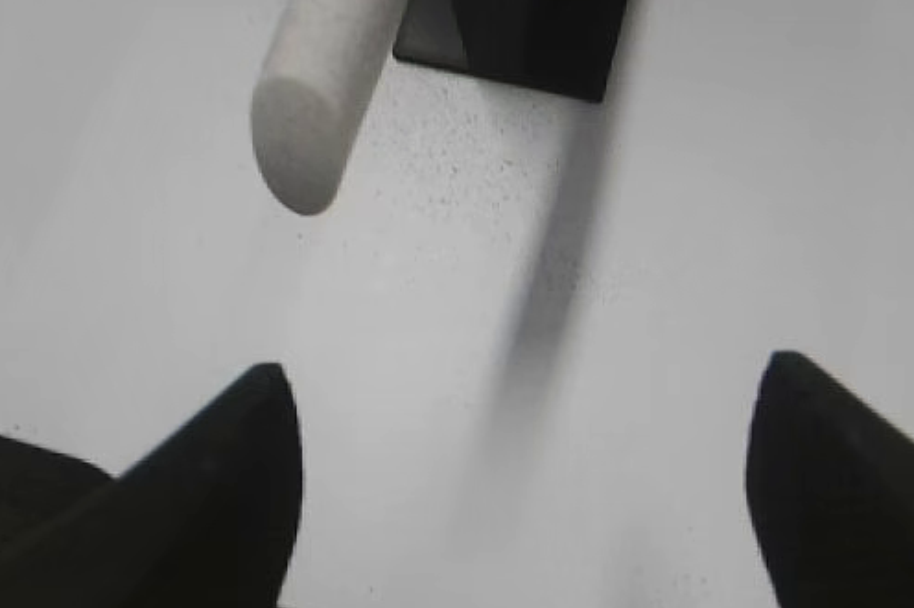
end effector lateral offset to the handle seen at <341, 17>:
Left 0.032 meters
the handle seen at <341, 17> depth from viewpoint:
0.165 meters
up/down move to align with the handle seen at <341, 17> (tool frame):
Up 0.042 meters
